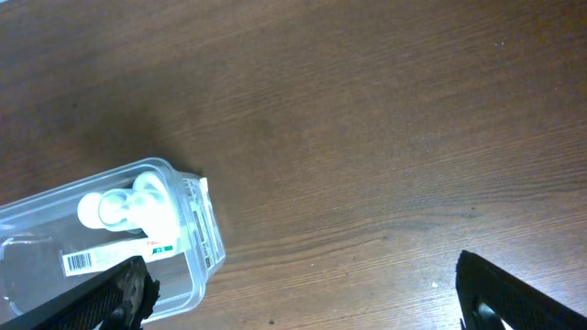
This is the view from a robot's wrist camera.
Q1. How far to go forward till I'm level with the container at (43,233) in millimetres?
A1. 227 mm.

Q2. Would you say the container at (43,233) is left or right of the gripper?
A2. Left.

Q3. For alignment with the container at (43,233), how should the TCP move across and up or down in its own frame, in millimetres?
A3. 313 mm to the left; 162 mm down.

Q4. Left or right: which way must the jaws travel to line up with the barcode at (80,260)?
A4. Left.

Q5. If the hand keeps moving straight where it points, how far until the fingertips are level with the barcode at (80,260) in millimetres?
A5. 162 mm.

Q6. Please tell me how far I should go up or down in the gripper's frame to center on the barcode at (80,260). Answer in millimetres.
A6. 146 mm down.

